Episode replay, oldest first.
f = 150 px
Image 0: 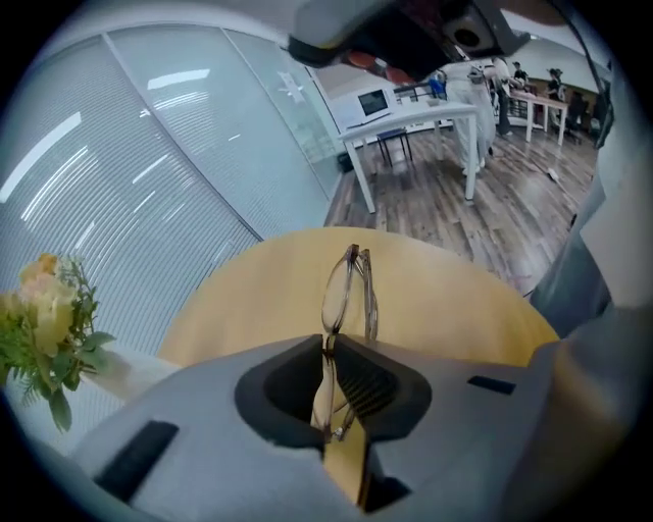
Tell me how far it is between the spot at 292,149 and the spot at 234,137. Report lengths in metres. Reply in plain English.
The 3D distance between the spot at 292,149 and the spot at 234,137 comes to 0.64 metres.

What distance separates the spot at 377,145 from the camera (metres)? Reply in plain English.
The distance from the camera to the spot at 377,145 is 2.61 metres.

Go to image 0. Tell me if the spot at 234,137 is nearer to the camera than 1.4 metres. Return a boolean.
True

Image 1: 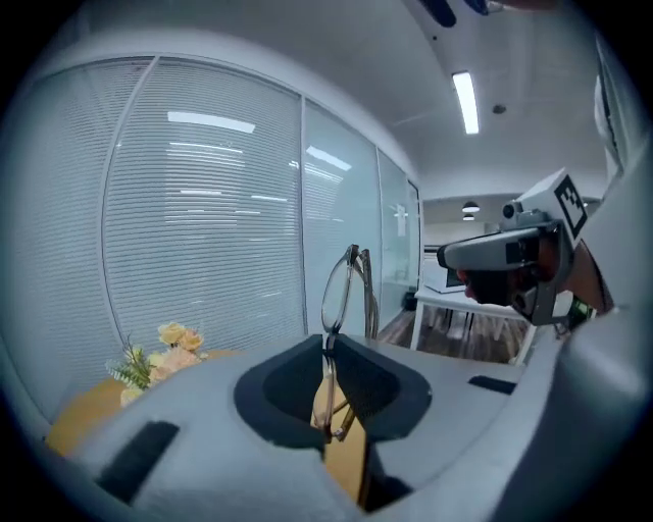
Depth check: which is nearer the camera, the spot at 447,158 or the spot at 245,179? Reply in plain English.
Measured from the camera, the closer of the spot at 447,158 and the spot at 245,179 is the spot at 245,179.

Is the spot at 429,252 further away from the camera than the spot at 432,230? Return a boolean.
False

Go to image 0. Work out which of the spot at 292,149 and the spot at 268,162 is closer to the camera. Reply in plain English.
Comparing how far the spot at 292,149 and the spot at 268,162 are from the camera, the nearer is the spot at 268,162.

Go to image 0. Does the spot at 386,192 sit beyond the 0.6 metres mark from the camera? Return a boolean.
True

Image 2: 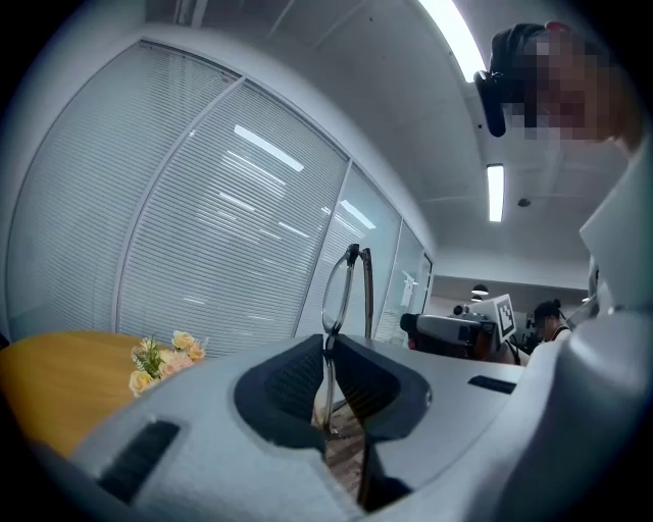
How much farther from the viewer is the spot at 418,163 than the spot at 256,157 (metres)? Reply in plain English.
Behind the spot at 256,157, at a greater camera distance, sits the spot at 418,163, by 1.29 metres.

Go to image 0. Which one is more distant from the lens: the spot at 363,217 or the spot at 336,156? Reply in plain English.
For the spot at 363,217 versus the spot at 336,156, the deeper object is the spot at 336,156.

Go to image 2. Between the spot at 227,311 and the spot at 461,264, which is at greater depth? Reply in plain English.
Given the spot at 227,311 and the spot at 461,264, the farther one from the lens is the spot at 461,264.

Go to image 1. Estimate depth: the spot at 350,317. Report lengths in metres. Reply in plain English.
Measured from the camera, the spot at 350,317 is 1.39 metres away.

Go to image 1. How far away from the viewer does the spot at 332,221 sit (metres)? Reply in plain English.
From the lens, the spot at 332,221 is about 1.17 metres away.

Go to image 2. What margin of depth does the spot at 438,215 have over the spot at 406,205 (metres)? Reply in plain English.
Behind the spot at 406,205, at a greater camera distance, sits the spot at 438,215, by 0.90 metres.

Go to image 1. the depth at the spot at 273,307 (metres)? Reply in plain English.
The range from the camera to the spot at 273,307 is 0.88 metres.

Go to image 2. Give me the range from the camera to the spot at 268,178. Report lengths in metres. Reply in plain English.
The depth of the spot at 268,178 is 0.85 metres.

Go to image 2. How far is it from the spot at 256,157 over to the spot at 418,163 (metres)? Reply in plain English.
The spot at 418,163 lies at a distance from the spot at 256,157 of about 2.52 metres.

